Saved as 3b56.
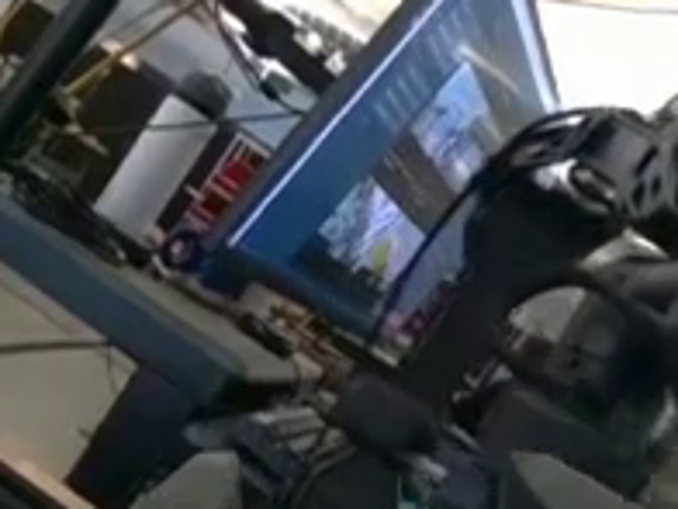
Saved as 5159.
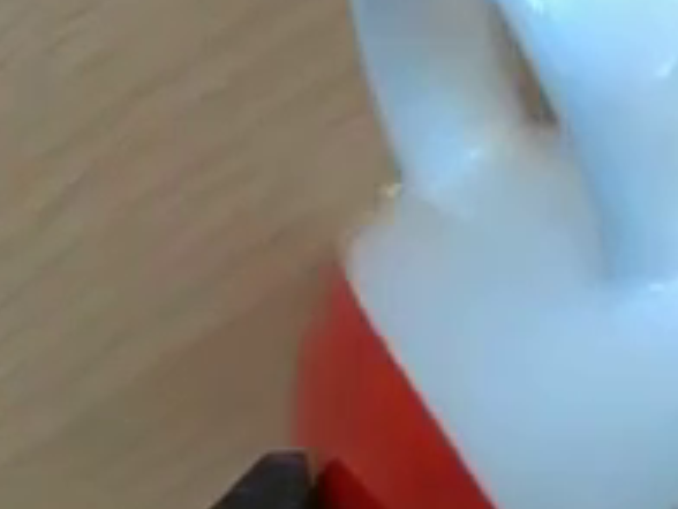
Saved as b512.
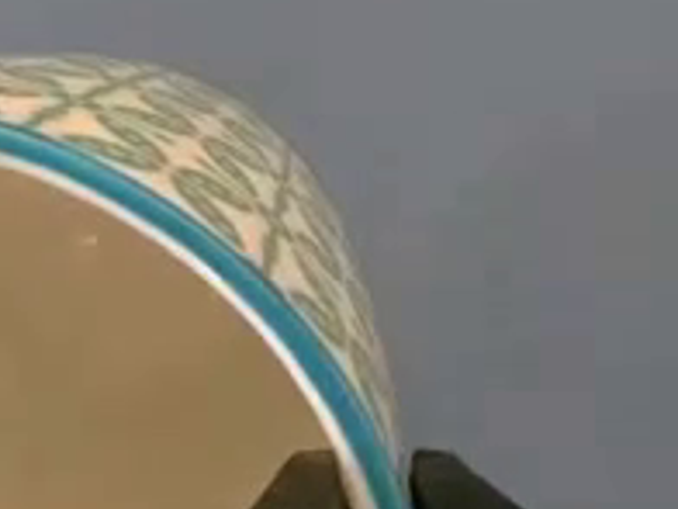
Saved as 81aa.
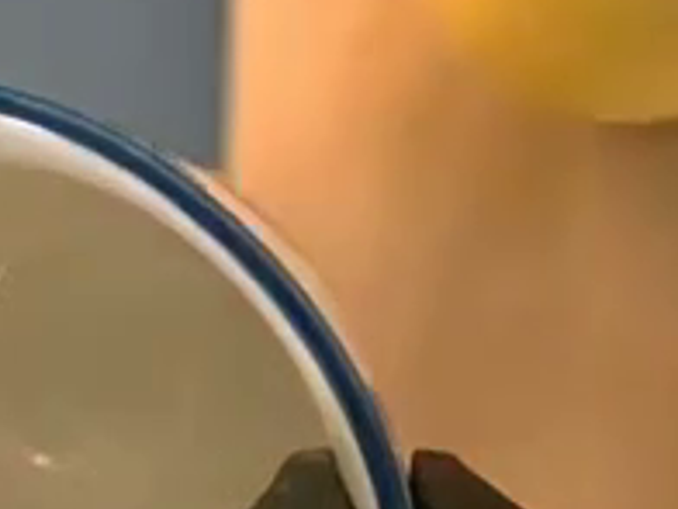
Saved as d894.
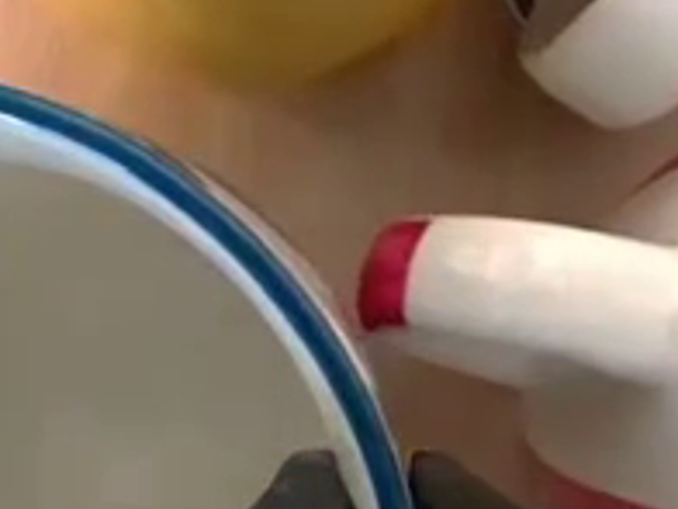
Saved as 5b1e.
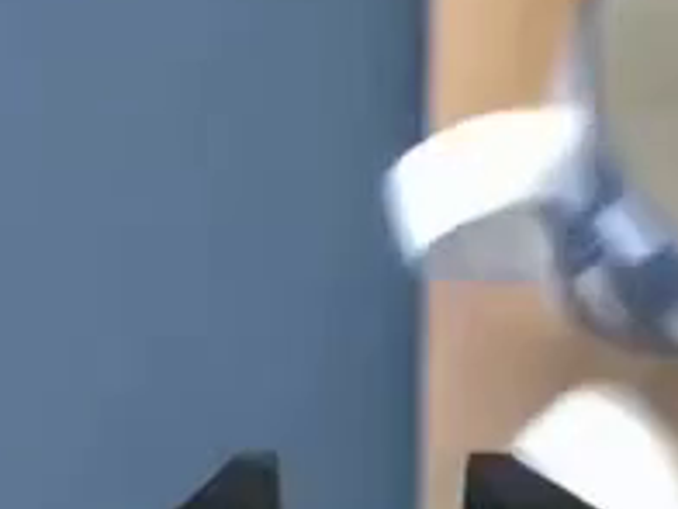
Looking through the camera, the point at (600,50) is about 216 mm away.
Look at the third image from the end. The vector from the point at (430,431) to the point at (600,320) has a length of 41 mm.
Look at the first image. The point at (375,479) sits 759 mm from the camera.
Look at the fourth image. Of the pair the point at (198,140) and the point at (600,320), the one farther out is the point at (198,140).
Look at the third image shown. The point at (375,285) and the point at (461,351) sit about 27 mm from each other.
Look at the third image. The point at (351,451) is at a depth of 87 mm.
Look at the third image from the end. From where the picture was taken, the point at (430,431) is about 222 mm away.
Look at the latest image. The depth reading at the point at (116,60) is 360 mm.
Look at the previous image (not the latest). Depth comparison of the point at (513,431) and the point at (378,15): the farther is the point at (513,431).
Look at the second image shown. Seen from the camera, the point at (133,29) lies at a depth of 141 mm.
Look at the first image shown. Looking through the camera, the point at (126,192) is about 1485 mm away.
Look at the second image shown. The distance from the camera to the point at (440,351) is 87 mm.
